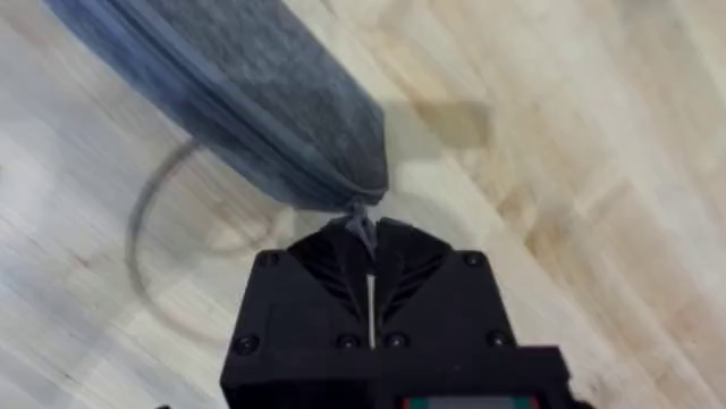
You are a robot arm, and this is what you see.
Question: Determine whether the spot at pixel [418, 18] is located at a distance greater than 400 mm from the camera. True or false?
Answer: false

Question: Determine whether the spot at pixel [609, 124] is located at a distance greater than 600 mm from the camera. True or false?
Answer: false

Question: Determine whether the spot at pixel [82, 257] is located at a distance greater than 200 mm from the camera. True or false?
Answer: true

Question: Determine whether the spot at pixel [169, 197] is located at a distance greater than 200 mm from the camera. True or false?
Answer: true

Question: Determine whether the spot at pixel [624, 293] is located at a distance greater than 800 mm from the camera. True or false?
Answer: false

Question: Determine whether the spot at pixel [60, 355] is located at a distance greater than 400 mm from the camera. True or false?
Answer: false

